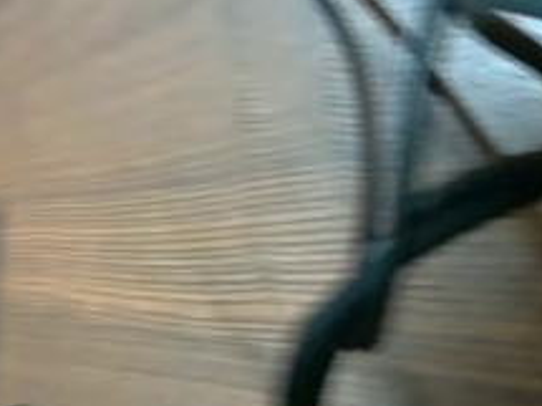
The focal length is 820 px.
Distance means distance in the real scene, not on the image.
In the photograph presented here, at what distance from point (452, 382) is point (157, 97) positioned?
0.452ft

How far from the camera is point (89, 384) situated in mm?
355

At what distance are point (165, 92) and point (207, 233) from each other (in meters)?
0.048

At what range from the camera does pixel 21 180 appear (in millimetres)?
374

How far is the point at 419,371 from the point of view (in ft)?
0.649

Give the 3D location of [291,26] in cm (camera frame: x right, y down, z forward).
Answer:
(0.6, -4.6, 21.4)

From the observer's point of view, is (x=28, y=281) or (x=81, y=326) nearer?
(x=81, y=326)

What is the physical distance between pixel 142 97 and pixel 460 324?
0.468 feet

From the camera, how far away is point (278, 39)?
0.718ft

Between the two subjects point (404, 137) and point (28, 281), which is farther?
point (28, 281)

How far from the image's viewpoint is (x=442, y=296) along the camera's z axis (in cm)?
18.8

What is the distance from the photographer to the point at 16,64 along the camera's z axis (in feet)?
1.171

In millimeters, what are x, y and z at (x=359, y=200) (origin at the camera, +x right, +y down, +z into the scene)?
(22, -1, 205)

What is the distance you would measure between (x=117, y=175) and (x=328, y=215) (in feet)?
0.377

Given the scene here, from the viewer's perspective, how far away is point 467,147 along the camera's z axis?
17.6cm

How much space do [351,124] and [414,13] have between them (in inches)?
1.30

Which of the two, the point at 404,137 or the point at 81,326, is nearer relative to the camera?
the point at 404,137

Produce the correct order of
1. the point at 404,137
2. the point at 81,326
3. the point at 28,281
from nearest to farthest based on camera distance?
1. the point at 404,137
2. the point at 81,326
3. the point at 28,281

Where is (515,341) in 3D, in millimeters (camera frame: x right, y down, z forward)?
(53, 30, 174)

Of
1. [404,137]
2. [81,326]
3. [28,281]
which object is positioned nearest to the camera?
[404,137]

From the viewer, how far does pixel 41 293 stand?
0.381 m

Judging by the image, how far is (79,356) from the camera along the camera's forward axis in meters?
0.360

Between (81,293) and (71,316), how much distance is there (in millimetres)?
17
